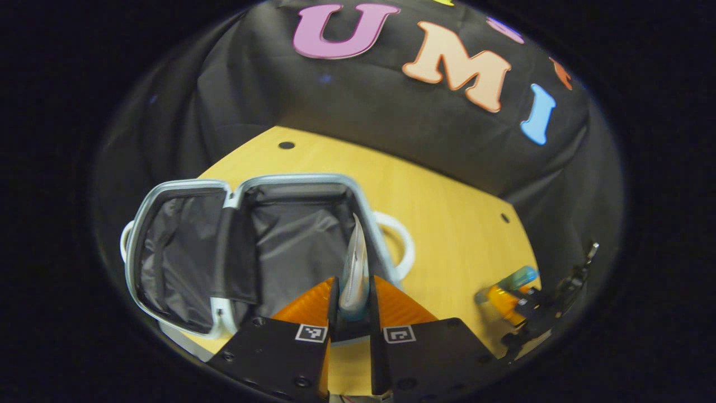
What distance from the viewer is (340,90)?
1.447 feet

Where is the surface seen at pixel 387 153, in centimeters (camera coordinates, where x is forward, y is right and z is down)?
(60.5, 10.3, -21.0)

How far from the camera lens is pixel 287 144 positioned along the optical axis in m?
0.523

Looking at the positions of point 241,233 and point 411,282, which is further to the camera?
point 411,282

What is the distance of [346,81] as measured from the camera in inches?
16.32

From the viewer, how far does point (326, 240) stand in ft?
0.965

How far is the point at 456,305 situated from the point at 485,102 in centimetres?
64.1

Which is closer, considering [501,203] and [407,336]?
[407,336]

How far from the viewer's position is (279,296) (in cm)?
20.7

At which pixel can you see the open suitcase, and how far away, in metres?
(291, 245), 0.271 metres

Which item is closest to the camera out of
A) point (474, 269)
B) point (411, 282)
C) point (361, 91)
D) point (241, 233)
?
point (241, 233)

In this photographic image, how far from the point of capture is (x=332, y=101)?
47.8cm

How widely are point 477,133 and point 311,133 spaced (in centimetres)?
59.6

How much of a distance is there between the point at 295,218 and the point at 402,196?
0.928 feet

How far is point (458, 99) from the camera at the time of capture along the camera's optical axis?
0.390 m

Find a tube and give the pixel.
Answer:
(355, 268)

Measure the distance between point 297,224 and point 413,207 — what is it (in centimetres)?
28.7

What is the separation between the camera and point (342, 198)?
13.86 inches

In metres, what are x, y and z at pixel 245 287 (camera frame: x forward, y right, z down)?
(0.180, -0.149, 0.124)
